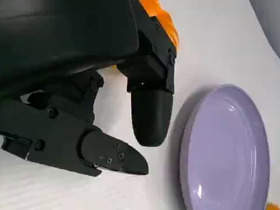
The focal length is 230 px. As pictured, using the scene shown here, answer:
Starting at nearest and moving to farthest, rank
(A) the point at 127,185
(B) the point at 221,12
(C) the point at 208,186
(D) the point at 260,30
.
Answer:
(A) the point at 127,185 < (C) the point at 208,186 < (B) the point at 221,12 < (D) the point at 260,30

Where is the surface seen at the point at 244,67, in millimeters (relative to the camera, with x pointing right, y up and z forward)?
(172, 63, 367)

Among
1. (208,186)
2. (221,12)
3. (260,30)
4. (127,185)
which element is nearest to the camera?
(127,185)

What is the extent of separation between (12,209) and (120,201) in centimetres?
8.5

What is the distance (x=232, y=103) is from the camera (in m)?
0.313

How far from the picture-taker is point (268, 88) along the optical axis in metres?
0.425

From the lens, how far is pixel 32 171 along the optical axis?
0.504 feet

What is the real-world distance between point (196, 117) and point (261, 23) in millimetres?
375

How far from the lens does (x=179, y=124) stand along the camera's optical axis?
0.829 feet

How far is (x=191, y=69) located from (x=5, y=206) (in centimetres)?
22.9

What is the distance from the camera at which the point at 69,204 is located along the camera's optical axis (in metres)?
0.167

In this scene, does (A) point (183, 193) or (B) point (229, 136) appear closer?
(A) point (183, 193)

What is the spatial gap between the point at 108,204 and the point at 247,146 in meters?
0.240

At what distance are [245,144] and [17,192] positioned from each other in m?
0.302

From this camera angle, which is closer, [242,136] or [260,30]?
[242,136]

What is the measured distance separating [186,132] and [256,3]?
1.261ft

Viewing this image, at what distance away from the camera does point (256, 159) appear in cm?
33.8

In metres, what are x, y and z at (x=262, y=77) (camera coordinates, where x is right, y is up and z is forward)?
(0.224, 0.050, 0.408)

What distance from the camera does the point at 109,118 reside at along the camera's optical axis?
196mm

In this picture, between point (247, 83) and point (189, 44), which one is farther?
point (247, 83)

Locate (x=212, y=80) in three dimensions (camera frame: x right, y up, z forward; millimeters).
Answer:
(98, 32, 302)

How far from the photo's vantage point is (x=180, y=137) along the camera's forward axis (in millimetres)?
251

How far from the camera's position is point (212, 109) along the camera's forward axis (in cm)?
28.7
